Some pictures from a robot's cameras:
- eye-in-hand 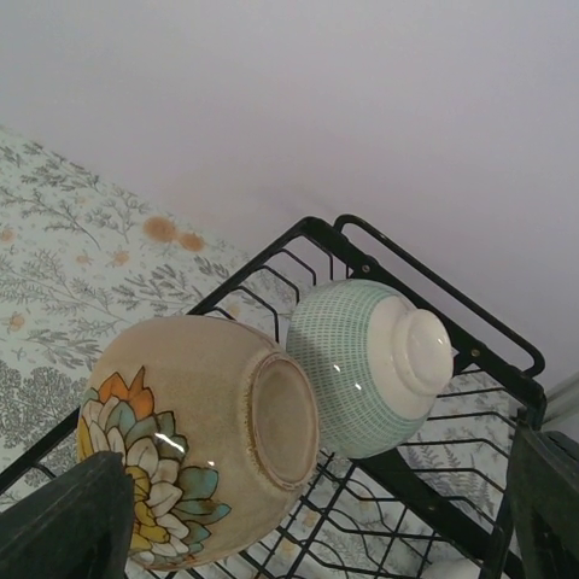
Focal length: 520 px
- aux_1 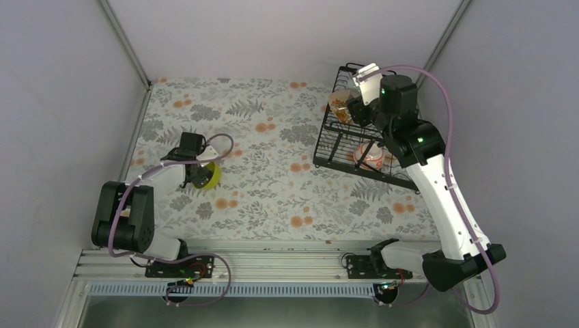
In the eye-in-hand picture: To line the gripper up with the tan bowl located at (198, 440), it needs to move 0.044m to the left.
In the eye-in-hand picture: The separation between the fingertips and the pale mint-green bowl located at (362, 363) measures 0.182m.
